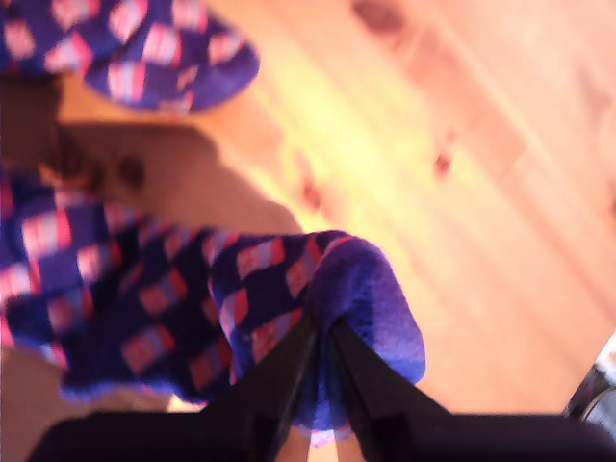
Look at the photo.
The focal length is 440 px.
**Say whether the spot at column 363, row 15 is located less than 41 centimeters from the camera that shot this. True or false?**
true

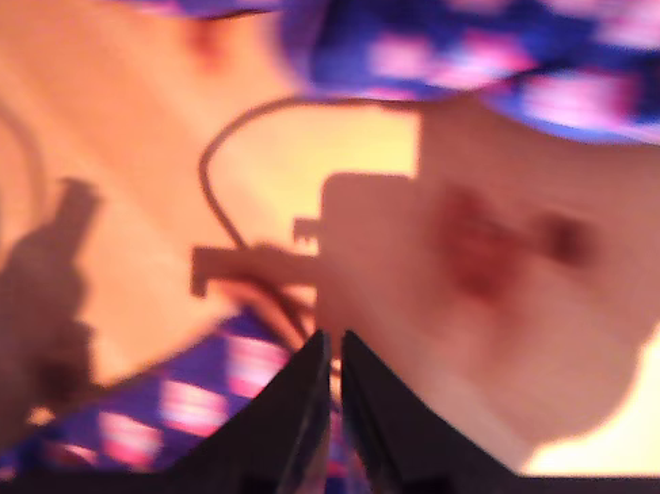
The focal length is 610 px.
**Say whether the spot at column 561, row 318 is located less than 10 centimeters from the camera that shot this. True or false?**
false

